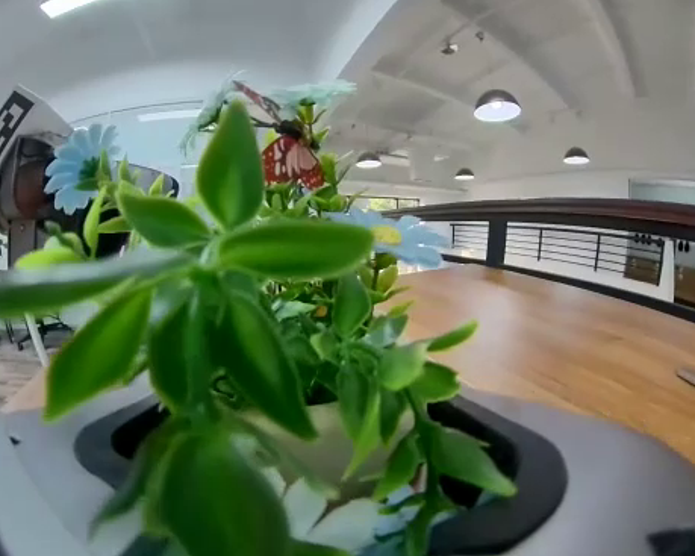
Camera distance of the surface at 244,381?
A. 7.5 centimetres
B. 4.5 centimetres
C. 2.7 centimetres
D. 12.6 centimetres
A
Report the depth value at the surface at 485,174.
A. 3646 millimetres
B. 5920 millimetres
B
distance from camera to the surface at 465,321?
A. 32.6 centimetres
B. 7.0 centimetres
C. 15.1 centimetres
A
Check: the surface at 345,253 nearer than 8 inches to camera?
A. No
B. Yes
B
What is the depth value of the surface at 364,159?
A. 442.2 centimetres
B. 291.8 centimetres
A
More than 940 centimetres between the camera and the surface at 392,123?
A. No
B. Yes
A
